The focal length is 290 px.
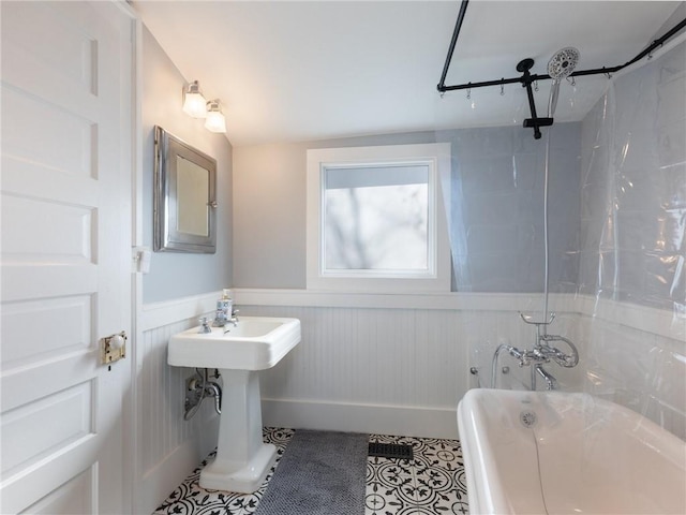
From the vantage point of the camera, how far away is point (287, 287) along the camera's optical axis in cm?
205

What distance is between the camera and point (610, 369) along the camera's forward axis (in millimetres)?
1146

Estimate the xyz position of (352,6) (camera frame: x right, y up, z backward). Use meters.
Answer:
(0.04, 1.04, -1.22)

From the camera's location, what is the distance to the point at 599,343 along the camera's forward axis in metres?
1.19

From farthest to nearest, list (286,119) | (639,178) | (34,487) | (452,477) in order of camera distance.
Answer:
(286,119)
(452,477)
(639,178)
(34,487)

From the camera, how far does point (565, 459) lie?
3.90 ft

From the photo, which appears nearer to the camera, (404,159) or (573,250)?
(573,250)

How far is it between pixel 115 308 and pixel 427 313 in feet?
5.39

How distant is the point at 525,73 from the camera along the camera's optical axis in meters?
1.33

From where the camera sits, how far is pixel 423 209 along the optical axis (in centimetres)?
203

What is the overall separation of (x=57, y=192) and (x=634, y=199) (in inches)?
77.9

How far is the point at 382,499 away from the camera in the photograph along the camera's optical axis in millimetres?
1404

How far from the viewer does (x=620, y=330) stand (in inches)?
44.3

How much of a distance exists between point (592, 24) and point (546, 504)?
6.31 feet

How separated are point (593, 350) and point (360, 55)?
167 centimetres

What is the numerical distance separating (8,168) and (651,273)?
203 cm

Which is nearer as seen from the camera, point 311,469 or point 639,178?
point 639,178

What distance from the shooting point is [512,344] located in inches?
54.8

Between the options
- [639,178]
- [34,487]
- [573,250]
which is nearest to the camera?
[34,487]

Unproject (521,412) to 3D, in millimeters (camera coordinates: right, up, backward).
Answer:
(768, -666, -1260)

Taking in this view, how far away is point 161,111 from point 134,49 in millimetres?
240

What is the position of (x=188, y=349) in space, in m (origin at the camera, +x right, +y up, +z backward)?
(-0.73, -0.43, -1.38)

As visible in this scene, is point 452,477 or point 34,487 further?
point 452,477
